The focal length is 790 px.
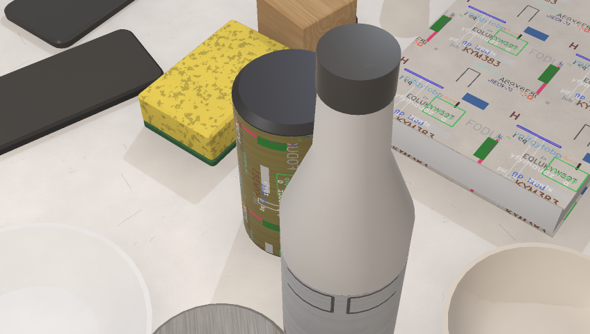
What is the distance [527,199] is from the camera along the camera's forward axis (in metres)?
0.502

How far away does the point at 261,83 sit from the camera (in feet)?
1.392

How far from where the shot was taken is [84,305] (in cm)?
47.2

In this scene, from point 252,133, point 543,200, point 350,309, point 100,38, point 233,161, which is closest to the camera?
point 350,309

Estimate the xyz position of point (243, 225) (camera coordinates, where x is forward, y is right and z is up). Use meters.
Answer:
(0.514, -0.033, -0.038)

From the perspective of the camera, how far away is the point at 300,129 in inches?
15.95

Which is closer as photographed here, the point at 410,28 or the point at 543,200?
the point at 543,200

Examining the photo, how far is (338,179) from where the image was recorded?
310 millimetres

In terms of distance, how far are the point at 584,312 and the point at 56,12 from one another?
0.457 meters

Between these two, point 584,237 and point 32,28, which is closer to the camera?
point 584,237

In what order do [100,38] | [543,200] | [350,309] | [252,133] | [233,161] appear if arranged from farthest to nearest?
[100,38] → [233,161] → [543,200] → [252,133] → [350,309]

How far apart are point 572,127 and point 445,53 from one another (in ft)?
0.347

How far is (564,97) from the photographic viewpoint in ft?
1.786

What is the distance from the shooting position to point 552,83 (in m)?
0.554

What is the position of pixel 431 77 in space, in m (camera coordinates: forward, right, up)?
(0.558, 0.096, 0.063)

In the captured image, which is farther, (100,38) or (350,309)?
(100,38)

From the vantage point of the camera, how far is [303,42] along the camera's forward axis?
0.569m

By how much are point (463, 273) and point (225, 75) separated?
8.61 inches

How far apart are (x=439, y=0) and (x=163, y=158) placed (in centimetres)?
27.5

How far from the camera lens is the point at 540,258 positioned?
473mm

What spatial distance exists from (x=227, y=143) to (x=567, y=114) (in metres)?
0.232

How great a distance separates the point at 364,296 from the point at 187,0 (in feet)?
1.281

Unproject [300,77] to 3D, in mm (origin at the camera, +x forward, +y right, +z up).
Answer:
(427, 3, 48)
